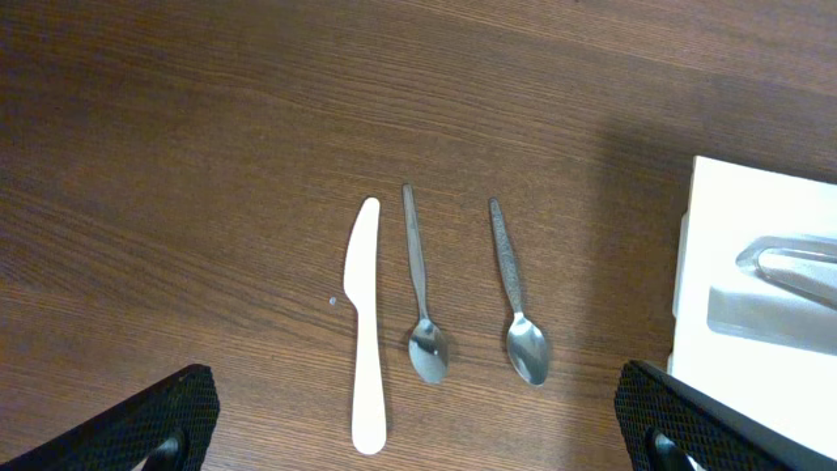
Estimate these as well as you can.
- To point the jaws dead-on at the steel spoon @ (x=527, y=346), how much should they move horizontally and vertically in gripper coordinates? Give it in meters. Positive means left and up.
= (-0.076, -0.127)
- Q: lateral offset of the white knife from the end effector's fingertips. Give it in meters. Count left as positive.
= 0.042
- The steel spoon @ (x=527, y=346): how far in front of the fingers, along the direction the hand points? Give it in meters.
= 0.163
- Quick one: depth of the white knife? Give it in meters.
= 0.307
